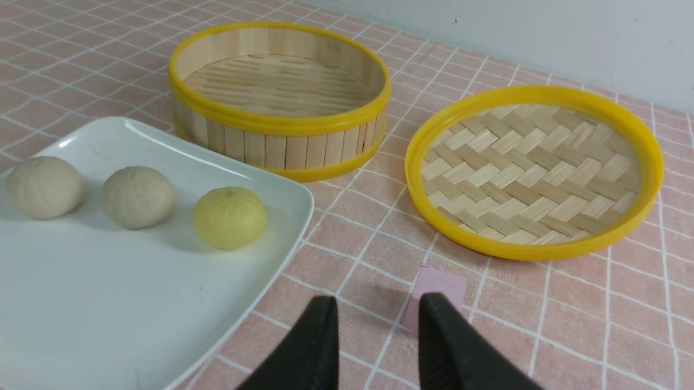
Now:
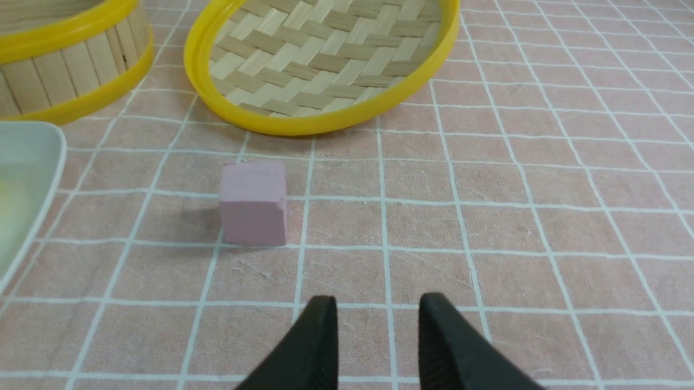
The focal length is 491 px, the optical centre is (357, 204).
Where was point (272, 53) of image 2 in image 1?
[475, 168]
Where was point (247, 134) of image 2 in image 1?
[437, 234]
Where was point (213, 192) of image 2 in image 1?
[401, 277]
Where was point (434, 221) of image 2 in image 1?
[579, 373]
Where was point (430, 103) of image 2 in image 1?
[605, 256]
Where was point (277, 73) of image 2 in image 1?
[474, 188]
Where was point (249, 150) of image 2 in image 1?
[435, 250]
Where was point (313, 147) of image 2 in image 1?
[488, 264]
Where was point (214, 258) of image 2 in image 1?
[391, 333]
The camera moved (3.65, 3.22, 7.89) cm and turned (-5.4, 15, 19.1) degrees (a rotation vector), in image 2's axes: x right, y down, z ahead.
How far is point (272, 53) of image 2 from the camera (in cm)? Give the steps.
Same point in image 1: (475, 168)
Lens distortion: small
With the camera's turn undone = (475, 168) rotated by (5.4, -15, -19.1) degrees = (322, 108)
Shift in y = 108 - 53 = 55 px
Pixels from centre = 108 - 204 = -96 px
Depth = (focal length * move down - pixels from centre * move ahead) / shift = (491 * 3.22 - (-96) * 7.89) / 55 = (1581.02 - (-757.44)) / 55 = 2338.46 / 55 = 42.5 cm
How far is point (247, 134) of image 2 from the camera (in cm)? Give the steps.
Same point in image 1: (437, 234)
Lens distortion: small
With the camera's turn undone = (437, 234) rotated by (5.4, -15, -19.1) degrees = (308, 182)
Shift in x = 308 - 247 = 61 px
Pixels from centre = 308 - 357 = -49 px
Depth = (focal length * move right - pixels from centre * move ahead) / shift = (491 * 3.65 - (-49) * 7.89) / 61 = (1792.15 - (-386.61)) / 61 = 2178.76 / 61 = 35.7 cm
